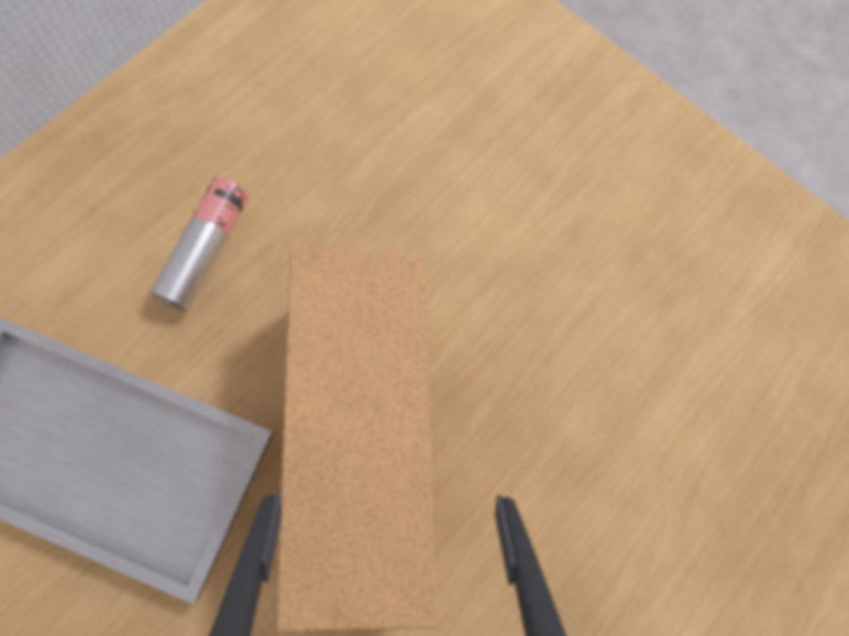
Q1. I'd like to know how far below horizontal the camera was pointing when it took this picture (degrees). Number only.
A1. 73

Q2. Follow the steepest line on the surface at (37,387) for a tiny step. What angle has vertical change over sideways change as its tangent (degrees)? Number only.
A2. 0

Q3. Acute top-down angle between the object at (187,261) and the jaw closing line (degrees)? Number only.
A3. 68

